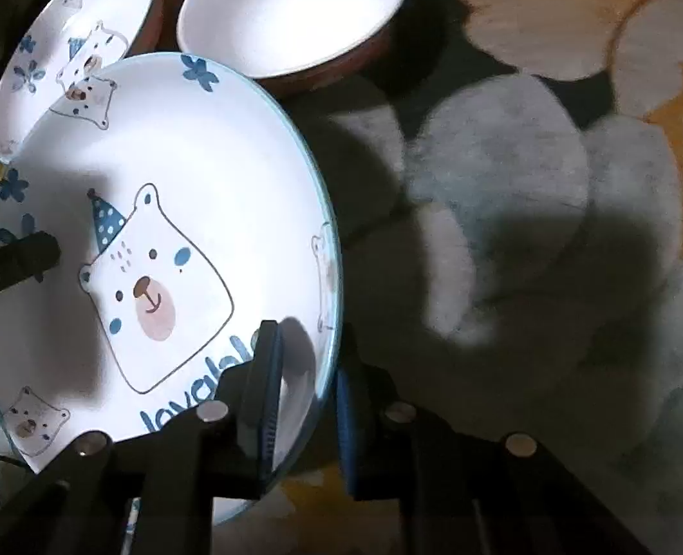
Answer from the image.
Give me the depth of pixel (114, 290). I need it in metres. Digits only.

0.153

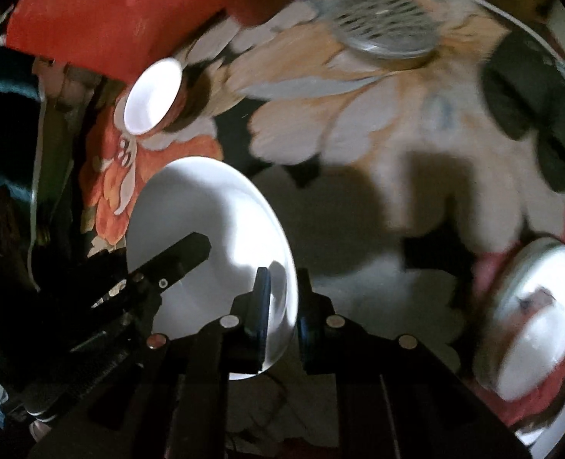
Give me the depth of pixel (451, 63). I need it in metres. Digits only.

0.181

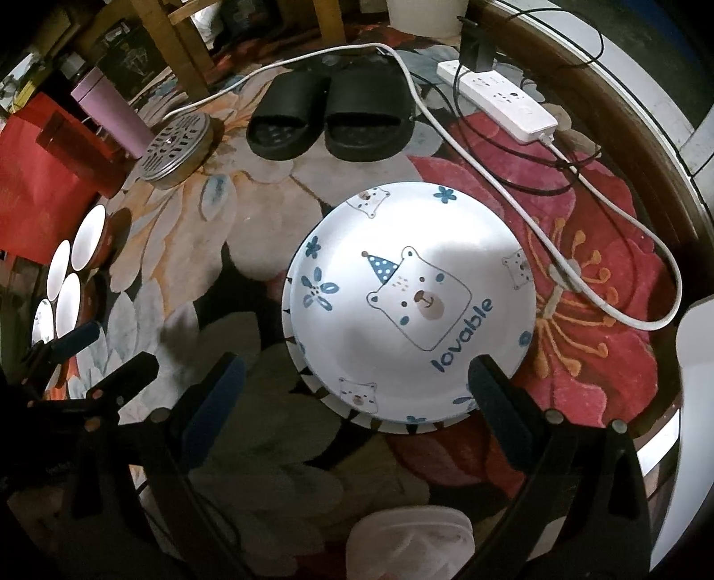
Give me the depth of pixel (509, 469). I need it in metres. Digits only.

0.175

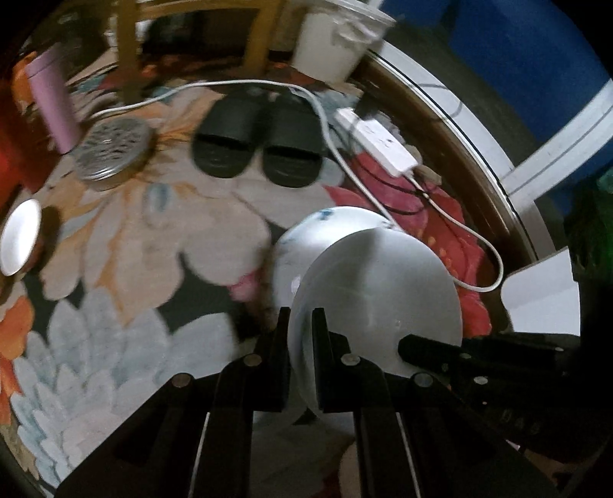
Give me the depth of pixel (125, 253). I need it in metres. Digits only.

0.225

